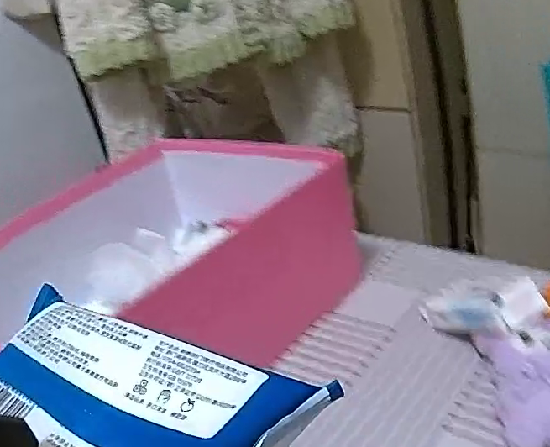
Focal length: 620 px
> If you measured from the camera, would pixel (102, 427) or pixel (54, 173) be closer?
pixel (102, 427)
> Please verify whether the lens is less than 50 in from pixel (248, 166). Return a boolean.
True
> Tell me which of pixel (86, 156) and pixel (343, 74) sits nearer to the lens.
pixel (343, 74)
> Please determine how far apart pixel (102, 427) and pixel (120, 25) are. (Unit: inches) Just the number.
34.6
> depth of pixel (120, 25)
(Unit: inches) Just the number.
37.1
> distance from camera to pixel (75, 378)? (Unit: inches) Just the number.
7.3
